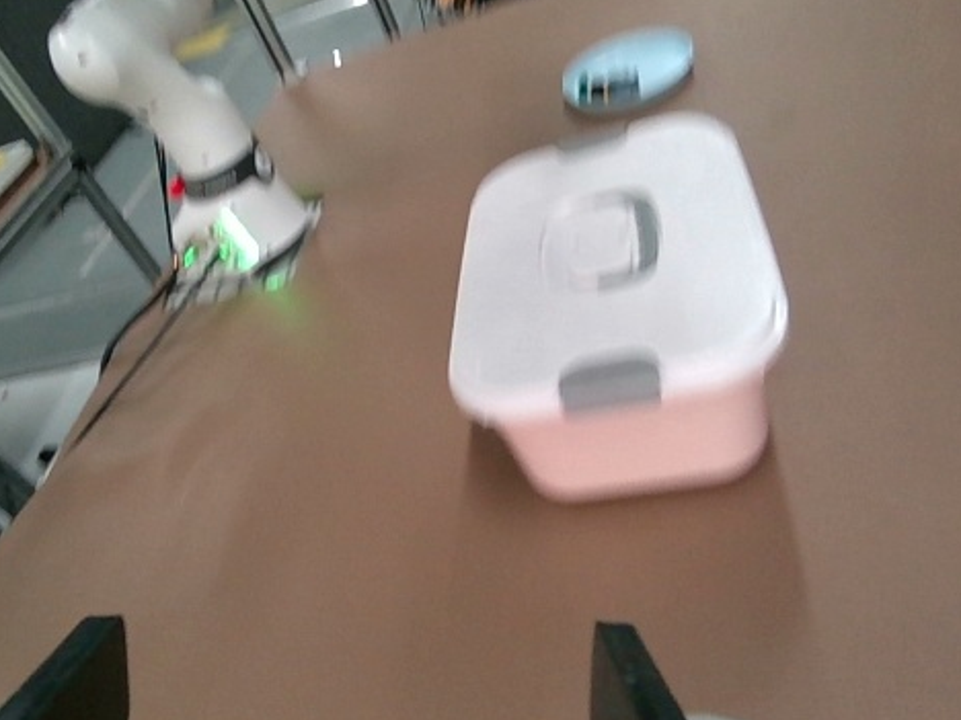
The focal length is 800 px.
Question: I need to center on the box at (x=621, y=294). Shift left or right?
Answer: right

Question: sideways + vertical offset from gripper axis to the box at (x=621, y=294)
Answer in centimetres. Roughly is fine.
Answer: right by 15 centimetres, up by 5 centimetres

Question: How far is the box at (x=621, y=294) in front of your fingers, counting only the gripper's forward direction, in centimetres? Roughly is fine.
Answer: roughly 38 centimetres

